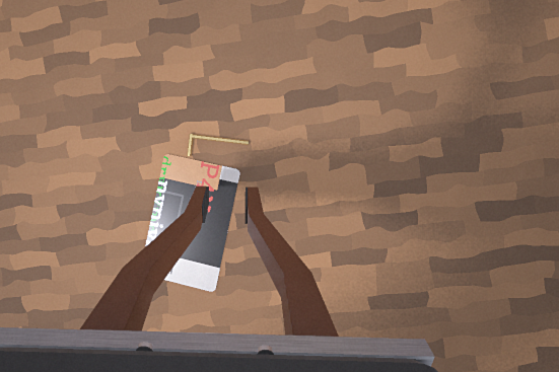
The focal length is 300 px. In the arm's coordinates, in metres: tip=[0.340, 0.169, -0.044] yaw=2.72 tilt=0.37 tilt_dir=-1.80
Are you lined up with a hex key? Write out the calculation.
Hex key: pixel (212, 139)
Going straight down, the gripper lands at: (230, 189)
Offset right in the picture ≈ -0.013 m
Offset up in the picture ≈ 0.035 m
Picture right, in the arm's axes = (cos(yaw), sin(yaw)) = (cos(2.72), sin(2.72)) = (-0.912, 0.409)
Picture up, in the arm's axes = (-sin(yaw), cos(yaw)) = (-0.409, -0.912)
Move = offset right × picture right + offset up × picture up = -0.013 × (-0.912, 0.409) + 0.035 × (-0.409, -0.912) = (-0.002, -0.037) m
Target = tip + move = (0.340, 0.169) + (-0.002, -0.037) = (0.338, 0.132) m
Distance to move = √((-0.002)² + (-0.037)²) = 0.037 m
Lined up (within 0.02 m)? 0.037 ≥ 0.02, so no
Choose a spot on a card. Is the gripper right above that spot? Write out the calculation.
Card: pixel (215, 229)
Going straight down, the gripper lands at: (230, 189)
Offset right in the picture ≈ -0.011 m
Offset up in the picture ≈ -0.028 m
Picture right, in the arm's axes = (cos(yaw), sin(yaw)) = (cos(2.72), sin(2.72)) = (-0.912, 0.409)
Picture up, in the arm's axes = (-sin(yaw), cos(yaw)) = (-0.409, -0.912)
Move = offset right × picture right + offset up × picture up = -0.011 × (-0.912, 0.409) + (-0.028) × (-0.409, -0.912) = (0.021, 0.021) m
Target = tip + move = (0.340, 0.169) + (0.021, 0.021) = (0.361, 0.190) m
Distance to move = √(0.021² + 0.021²) = 0.030 m
Lined up (within 0.02 m)? 0.030 ≥ 0.02, so no
